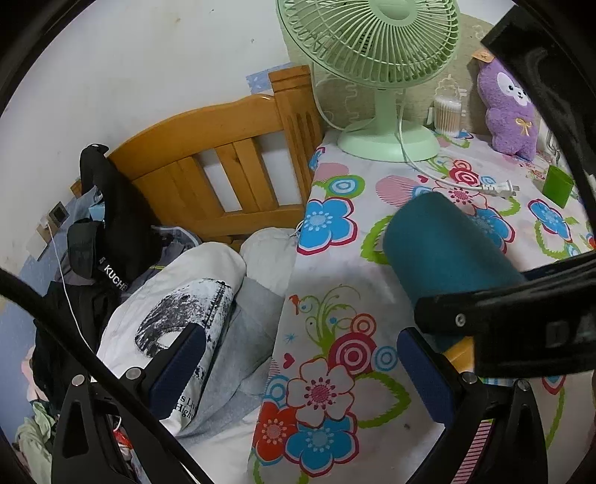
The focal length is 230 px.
1. Give the pixel coordinates of a cotton-swab jar.
447,114
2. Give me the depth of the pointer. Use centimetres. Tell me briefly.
This photo doesn't show any pointer.
